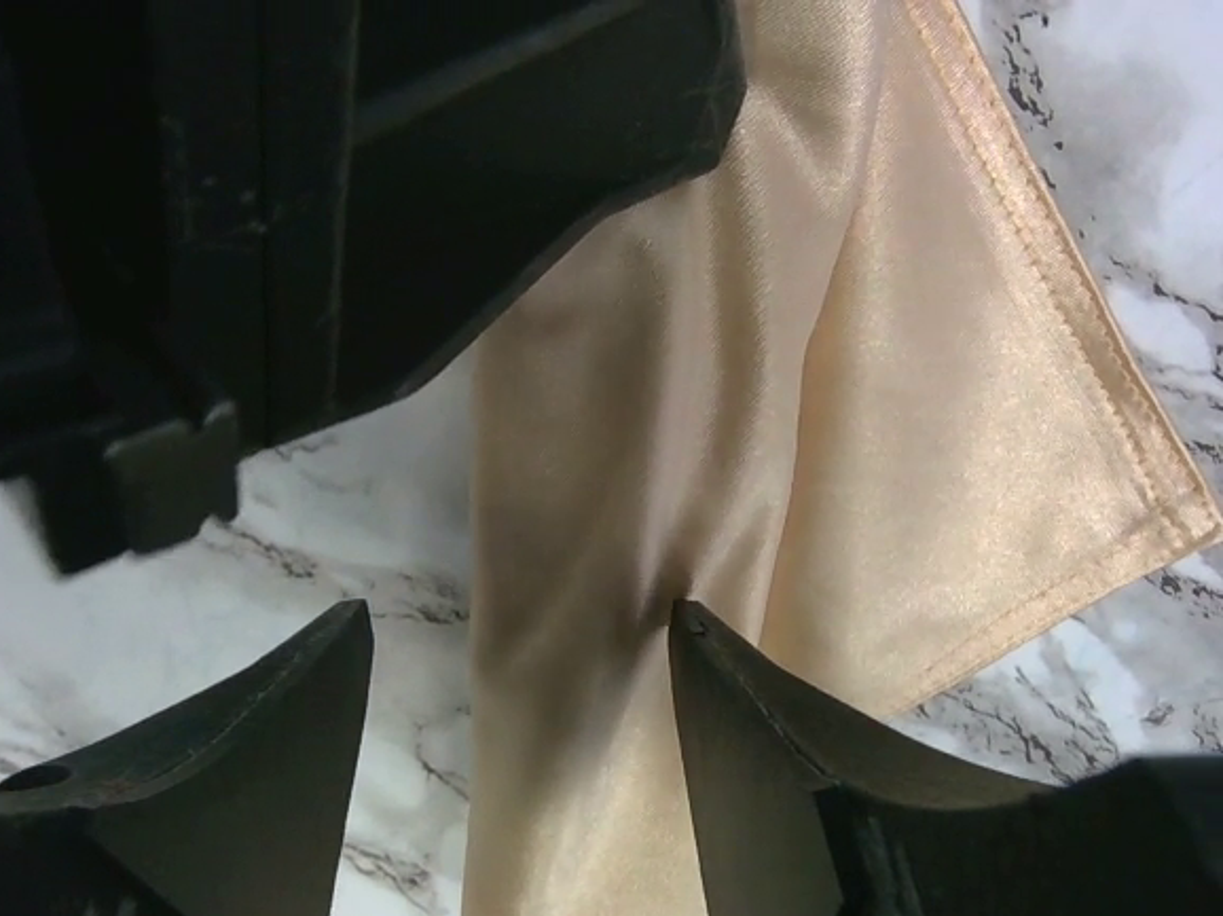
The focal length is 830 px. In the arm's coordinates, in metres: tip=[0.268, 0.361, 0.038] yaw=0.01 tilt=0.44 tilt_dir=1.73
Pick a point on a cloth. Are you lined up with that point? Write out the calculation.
Cloth: at (826, 396)
Spot straight below the gripper: (522, 597)
Error right in the image ≈ 0.054 m
Error up in the image ≈ 0.036 m
Image right, in the arm's axes = (cos(yaw), sin(yaw)) = (cos(0.01), sin(0.01)) = (1.000, 0.010)
Image up, in the arm's axes = (-sin(yaw), cos(yaw)) = (-0.010, 1.000)
Move = error right × image right + error up × image up = 0.054 × (1.000, 0.010) + 0.036 × (-0.010, 1.000) = (0.054, 0.037) m
New position = tip + move = (0.268, 0.361) + (0.054, 0.037) = (0.322, 0.398) m
Distance to move = √(0.054² + 0.037²) = 0.065 m
Lined up (within 0.02 m)? 0.065 ≥ 0.02, so no
